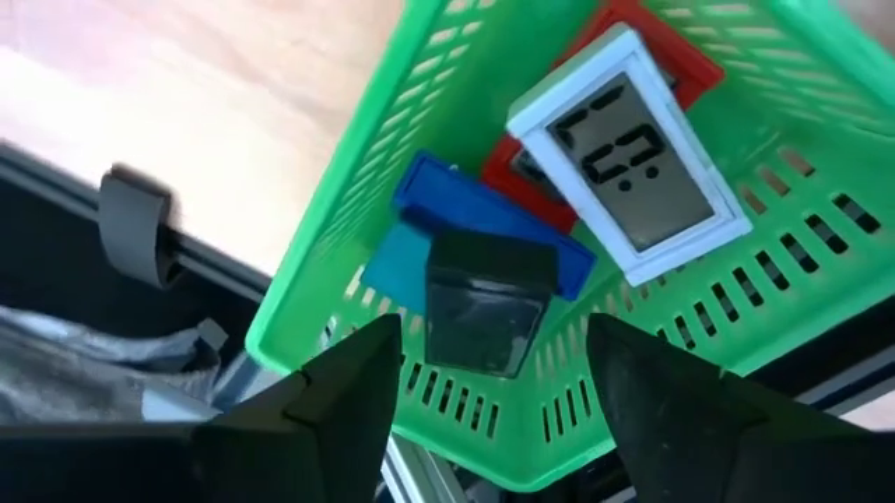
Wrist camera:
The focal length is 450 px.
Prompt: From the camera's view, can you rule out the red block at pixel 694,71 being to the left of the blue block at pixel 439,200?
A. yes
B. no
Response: A

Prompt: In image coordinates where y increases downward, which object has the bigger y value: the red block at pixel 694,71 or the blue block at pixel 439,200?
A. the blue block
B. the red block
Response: A

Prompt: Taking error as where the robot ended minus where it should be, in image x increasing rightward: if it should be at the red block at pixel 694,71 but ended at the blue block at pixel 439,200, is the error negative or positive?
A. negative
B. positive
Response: A

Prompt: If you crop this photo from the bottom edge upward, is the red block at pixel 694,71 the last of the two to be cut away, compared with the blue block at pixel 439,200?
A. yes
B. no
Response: A

